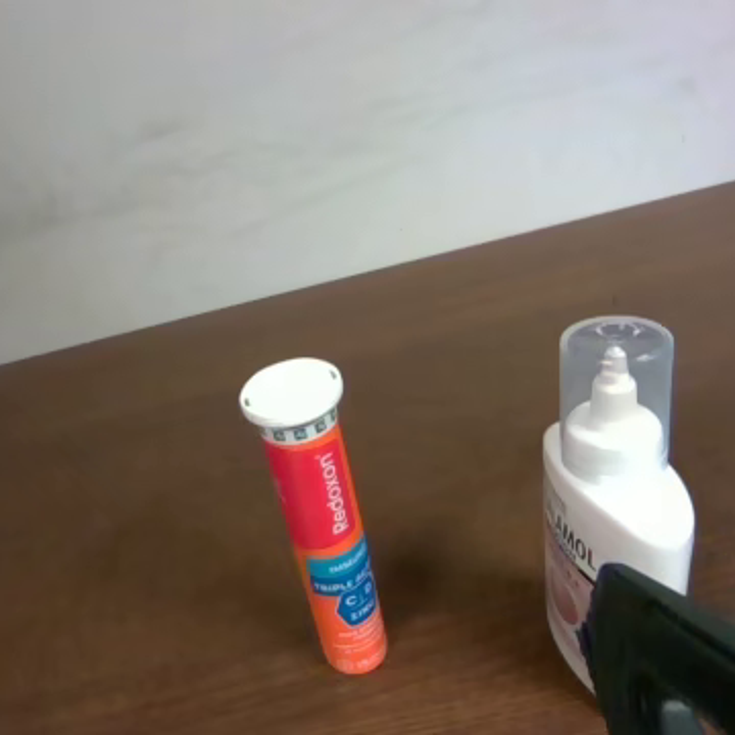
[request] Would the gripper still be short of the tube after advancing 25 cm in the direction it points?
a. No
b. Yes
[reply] a
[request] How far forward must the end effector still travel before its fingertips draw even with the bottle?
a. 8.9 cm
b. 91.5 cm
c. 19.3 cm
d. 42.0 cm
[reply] a
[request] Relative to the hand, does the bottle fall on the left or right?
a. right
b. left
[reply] a
